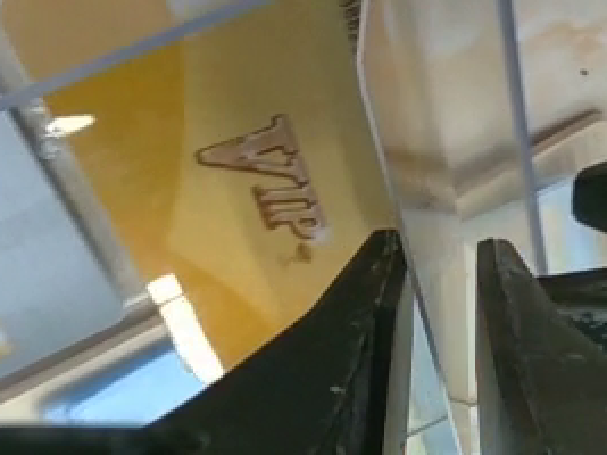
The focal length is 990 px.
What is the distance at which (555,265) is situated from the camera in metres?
0.260

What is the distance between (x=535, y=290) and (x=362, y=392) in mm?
34

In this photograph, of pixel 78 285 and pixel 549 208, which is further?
pixel 549 208

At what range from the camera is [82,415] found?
0.742ft

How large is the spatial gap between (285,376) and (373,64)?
8.4 cm

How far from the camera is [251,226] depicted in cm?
16.9

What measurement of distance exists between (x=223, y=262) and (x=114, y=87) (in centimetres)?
3.9

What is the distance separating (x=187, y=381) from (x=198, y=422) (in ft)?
0.495

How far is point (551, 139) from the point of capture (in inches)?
9.20

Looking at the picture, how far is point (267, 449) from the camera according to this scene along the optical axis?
75mm

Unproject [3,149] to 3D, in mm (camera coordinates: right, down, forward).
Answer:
(-52, -14, 180)

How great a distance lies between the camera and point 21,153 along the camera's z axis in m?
0.182

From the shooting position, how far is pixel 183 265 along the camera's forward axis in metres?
0.170

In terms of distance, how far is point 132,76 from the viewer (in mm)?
145

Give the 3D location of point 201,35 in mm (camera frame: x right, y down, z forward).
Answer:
(-15, -28, 144)

